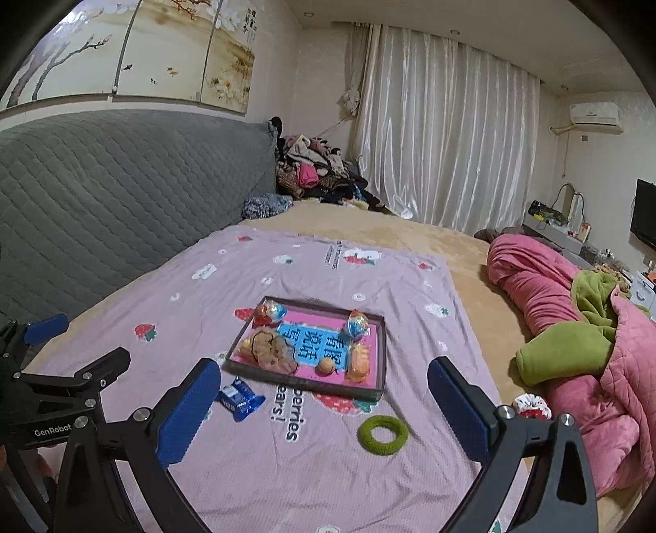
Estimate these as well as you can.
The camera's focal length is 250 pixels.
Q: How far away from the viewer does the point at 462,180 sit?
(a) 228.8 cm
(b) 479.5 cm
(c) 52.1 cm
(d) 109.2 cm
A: a
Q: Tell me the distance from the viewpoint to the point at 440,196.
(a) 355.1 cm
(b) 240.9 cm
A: b
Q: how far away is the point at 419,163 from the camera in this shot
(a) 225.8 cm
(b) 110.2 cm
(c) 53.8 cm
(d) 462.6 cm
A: a
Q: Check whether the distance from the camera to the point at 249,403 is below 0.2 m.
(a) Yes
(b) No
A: b
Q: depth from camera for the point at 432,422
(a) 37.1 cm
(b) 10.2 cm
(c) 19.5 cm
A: a
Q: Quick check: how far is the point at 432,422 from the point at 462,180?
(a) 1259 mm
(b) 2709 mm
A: b
